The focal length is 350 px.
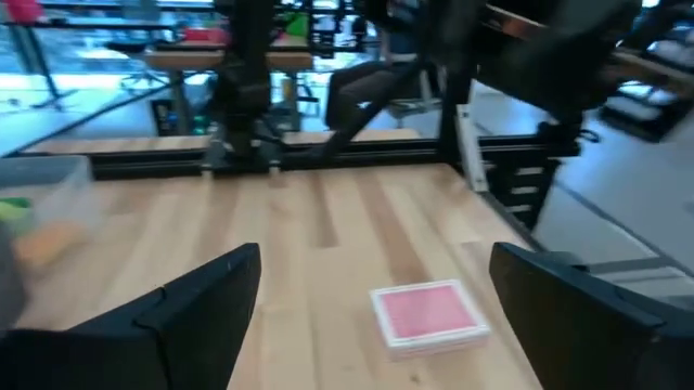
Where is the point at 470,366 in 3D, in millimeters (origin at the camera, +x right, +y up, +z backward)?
(100, -140, -289)

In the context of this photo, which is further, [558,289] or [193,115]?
[193,115]

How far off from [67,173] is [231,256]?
545 millimetres

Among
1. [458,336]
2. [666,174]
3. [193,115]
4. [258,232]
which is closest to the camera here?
[458,336]

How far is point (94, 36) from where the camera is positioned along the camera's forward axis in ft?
12.520

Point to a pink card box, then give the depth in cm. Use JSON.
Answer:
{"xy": [428, 315], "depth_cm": 31.2}

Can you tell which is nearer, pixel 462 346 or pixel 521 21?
pixel 521 21

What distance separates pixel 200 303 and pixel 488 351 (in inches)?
11.73

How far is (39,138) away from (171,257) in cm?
327.5

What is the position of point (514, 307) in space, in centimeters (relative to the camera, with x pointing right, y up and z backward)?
(4.5, -3.0, -9.5)

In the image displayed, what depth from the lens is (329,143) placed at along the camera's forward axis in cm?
59.9

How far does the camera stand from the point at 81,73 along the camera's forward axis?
396.3cm

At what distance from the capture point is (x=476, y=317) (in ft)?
1.019

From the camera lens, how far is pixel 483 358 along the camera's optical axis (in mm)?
296

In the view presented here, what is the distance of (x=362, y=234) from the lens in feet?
1.465

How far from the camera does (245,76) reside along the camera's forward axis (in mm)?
502

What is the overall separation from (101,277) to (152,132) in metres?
3.042

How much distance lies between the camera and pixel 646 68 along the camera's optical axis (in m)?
0.166
